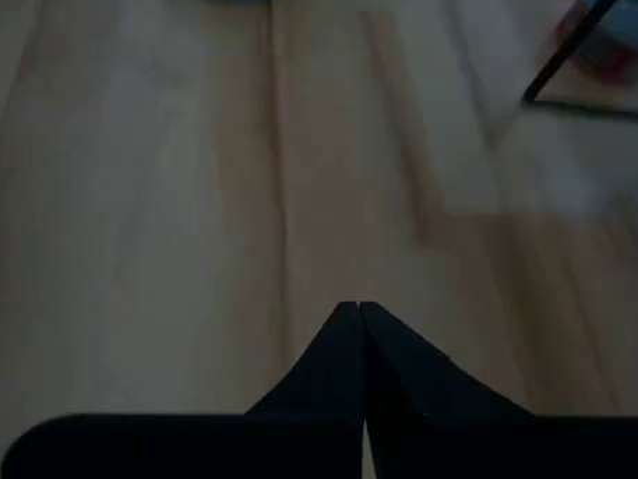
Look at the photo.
Of the pair the surface at [510, 261] and the surface at [553, 16], the one farther out is the surface at [553, 16].
Comparing how far the surface at [518, 157] and the surface at [514, 24] are from the camera, the farther is the surface at [514, 24].
From where the picture was taken, the surface at [637, 197] is about 12.1 inches away.
The 3D distance between the surface at [510, 261] and the surface at [408, 92] comes to 5.1 inches.
From the look of it, the surface at [42, 13] is 10.1 inches from the camera.
The surface at [408, 92] has a depth from the camera of 11.8 inches.
Measured point to point, the surface at [514, 24] and the surface at [553, 16] are 2.2 inches apart.
